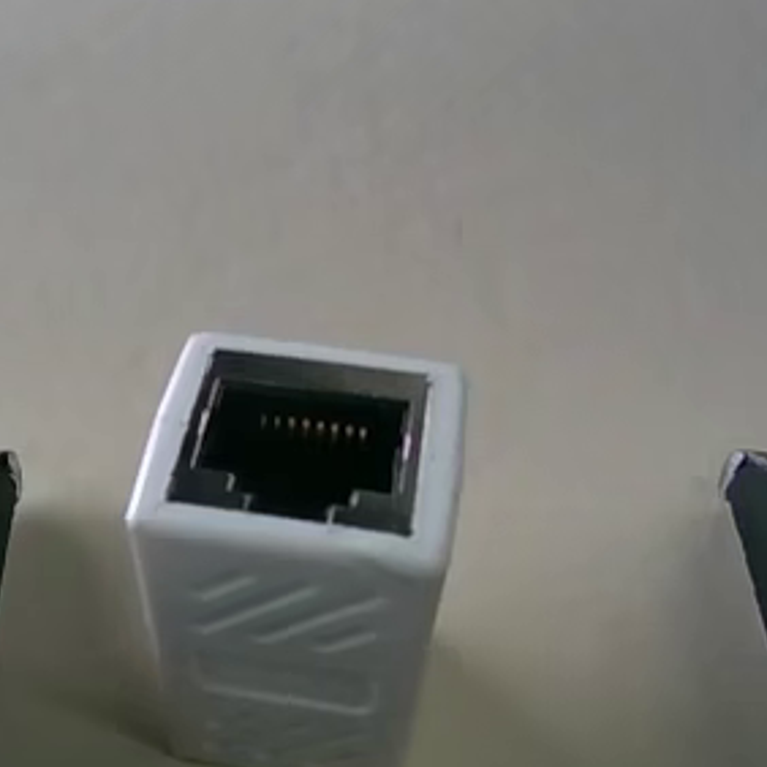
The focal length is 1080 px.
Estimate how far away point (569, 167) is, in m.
0.147
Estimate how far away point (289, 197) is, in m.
0.142
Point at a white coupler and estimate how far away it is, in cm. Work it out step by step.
Pixel: (297, 556)
Endpoints: (131, 532), (442, 584)
Size in pixels = √((442 - 131)² + (584 - 532)²) = 315 px
True size ≈ 2.2 cm
Distance = focal length × true size / size in pixels = 1080 × 2.2 / 315 = 7.5 cm
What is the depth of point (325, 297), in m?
0.131
